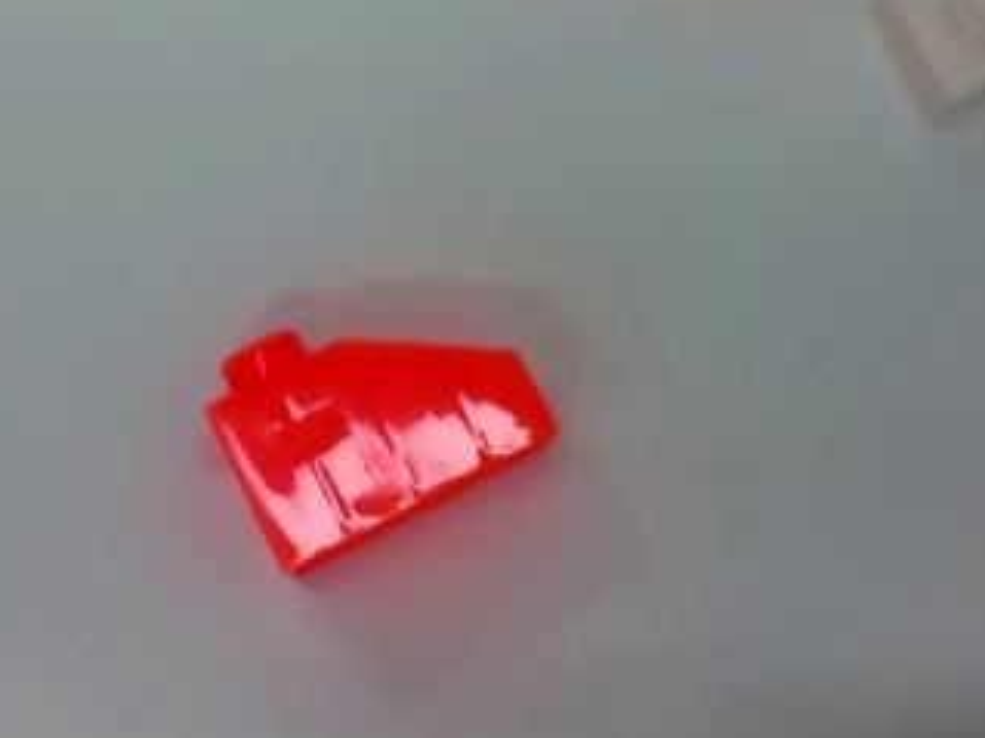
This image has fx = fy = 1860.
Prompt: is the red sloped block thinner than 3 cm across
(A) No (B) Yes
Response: B

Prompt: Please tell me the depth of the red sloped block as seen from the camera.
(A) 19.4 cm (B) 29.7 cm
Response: A

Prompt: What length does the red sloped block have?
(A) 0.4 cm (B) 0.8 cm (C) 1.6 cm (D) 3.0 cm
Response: D

